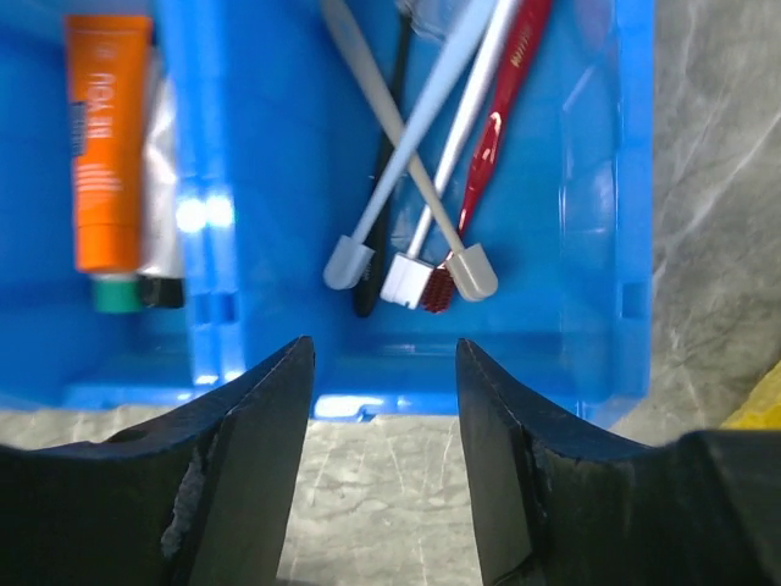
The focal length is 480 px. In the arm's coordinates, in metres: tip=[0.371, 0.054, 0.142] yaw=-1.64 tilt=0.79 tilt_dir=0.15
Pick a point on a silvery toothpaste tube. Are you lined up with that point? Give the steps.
Silvery toothpaste tube: at (159, 183)
Spot straight below the gripper: (438, 301)
Error right in the picture ~ -0.155 m
Error up in the picture ~ 0.065 m
Picture right, in the arm's axes = (cos(yaw), sin(yaw)) = (cos(-1.64), sin(-1.64)) = (-0.069, -0.998)
Picture up, in the arm's axes = (-sin(yaw), cos(yaw)) = (0.998, -0.069)
Move = error right * picture right + error up * picture up = -0.155 * (-0.069, -0.998) + 0.065 * (0.998, -0.069) = (0.076, 0.150) m
New position = tip + move = (0.371, 0.054) + (0.076, 0.150) = (0.447, 0.204) m
Distance to move = sqrt(0.076**2 + 0.150**2) = 0.168 m
Lined up (within 0.02 m)? 0.168 >= 0.02, so no
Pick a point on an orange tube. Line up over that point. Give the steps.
Orange tube: at (107, 147)
Spot straight below the gripper: (438, 301)
Error right in the picture ~ -0.174 m
Error up in the picture ~ 0.083 m
Picture right, in the arm's axes = (cos(yaw), sin(yaw)) = (cos(-1.64), sin(-1.64)) = (-0.069, -0.998)
Picture up, in the arm's axes = (-sin(yaw), cos(yaw)) = (0.998, -0.069)
Move = error right * picture right + error up * picture up = -0.174 * (-0.069, -0.998) + 0.083 * (0.998, -0.069) = (0.095, 0.168) m
New position = tip + move = (0.371, 0.054) + (0.095, 0.168) = (0.466, 0.222) m
Distance to move = sqrt(0.095**2 + 0.168**2) = 0.193 m
Lined up already (within 0.02 m)? 0.193 >= 0.02, so no
